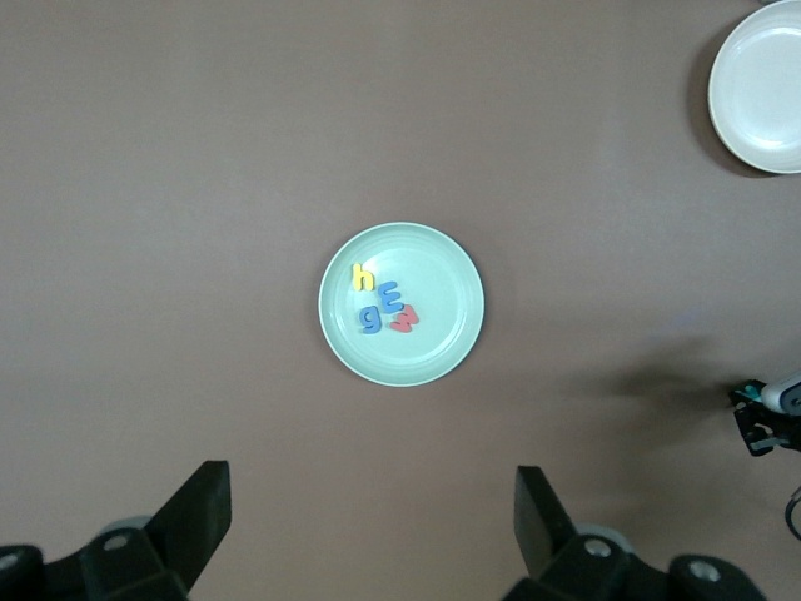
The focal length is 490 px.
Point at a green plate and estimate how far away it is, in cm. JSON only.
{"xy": [441, 266], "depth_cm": 60.0}
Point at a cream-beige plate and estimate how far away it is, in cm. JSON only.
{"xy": [762, 82], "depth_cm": 58.6}
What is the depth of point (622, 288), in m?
0.613
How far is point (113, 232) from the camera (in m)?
0.604
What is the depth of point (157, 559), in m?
0.105
